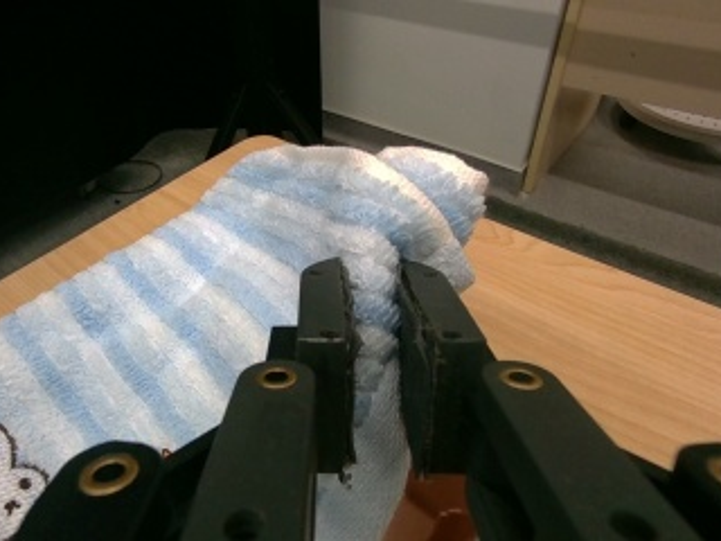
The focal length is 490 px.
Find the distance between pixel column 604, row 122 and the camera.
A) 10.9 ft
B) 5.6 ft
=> B
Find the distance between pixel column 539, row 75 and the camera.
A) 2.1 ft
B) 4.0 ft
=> B
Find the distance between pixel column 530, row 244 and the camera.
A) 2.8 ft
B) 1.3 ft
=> B
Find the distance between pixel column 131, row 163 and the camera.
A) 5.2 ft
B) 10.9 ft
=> A
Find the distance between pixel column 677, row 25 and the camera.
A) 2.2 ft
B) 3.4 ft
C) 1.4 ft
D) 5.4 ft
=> B
